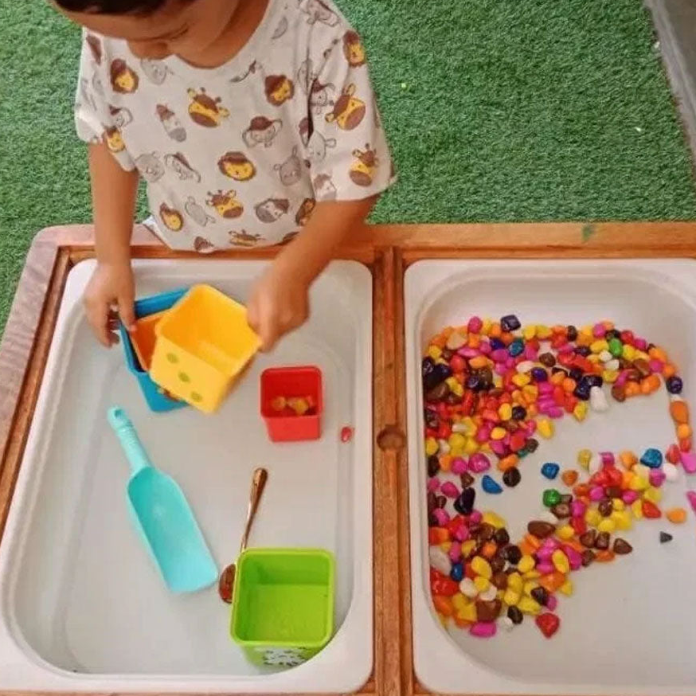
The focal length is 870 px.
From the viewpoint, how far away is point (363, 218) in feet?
2.89

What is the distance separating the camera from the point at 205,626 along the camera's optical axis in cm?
83

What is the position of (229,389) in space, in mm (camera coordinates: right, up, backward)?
(-117, -42, -861)

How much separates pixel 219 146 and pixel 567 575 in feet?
1.80

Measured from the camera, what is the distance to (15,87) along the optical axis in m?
1.70

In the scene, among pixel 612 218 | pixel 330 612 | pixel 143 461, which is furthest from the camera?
pixel 612 218

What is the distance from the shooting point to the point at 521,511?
0.92m

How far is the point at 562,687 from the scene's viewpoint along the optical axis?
0.69 m

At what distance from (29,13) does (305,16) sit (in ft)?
4.16

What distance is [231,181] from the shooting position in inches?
35.4

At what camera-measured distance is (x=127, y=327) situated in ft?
3.00

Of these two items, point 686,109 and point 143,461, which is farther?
point 686,109

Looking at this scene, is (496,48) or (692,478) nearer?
(692,478)

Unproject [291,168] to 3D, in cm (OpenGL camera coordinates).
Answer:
(-6, 18, -90)

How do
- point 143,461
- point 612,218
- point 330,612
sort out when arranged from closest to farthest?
point 330,612 < point 143,461 < point 612,218

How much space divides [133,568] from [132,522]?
50mm

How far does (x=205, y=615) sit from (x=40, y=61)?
131 centimetres

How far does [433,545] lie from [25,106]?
1246mm

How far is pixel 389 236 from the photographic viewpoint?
0.97 meters

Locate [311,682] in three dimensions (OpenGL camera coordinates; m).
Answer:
(-0.03, -0.27, -0.69)

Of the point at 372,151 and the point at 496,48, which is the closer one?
the point at 372,151

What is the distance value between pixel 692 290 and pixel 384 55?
100cm

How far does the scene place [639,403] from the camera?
0.98m
